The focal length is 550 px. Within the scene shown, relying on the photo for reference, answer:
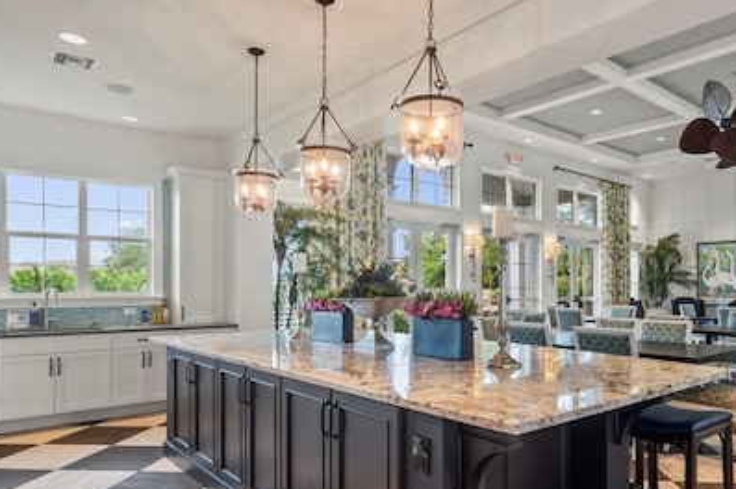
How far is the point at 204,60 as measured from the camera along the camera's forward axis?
15.2 ft

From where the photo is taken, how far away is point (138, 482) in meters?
3.73

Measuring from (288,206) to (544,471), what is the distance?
548 cm

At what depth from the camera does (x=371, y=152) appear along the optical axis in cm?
755

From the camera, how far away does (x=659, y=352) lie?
3.89 metres

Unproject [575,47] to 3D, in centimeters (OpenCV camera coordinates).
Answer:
(122, -114, 320)

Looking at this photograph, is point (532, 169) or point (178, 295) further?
point (532, 169)

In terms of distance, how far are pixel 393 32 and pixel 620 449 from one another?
3.03m

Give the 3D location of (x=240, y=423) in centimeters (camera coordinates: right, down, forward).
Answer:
(-71, 102, 316)

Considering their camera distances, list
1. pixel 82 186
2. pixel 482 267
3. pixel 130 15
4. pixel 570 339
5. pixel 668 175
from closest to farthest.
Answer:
pixel 130 15 < pixel 570 339 < pixel 82 186 < pixel 482 267 < pixel 668 175

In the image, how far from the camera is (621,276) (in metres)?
11.1

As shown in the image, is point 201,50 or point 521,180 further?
point 521,180

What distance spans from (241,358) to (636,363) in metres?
1.99

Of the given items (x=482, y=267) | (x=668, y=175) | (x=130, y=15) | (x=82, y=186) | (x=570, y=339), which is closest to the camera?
(x=130, y=15)

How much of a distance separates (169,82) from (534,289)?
7185 mm

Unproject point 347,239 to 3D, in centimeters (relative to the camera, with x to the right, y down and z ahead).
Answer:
(-23, -4, 731)

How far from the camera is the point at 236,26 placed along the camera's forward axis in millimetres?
4037

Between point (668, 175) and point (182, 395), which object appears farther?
point (668, 175)

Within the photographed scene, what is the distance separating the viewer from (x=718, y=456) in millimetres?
3730

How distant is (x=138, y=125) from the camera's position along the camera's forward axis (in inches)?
252

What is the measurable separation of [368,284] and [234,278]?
3518 mm

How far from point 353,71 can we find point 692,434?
11.9 feet

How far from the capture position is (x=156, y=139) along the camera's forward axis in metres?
6.64
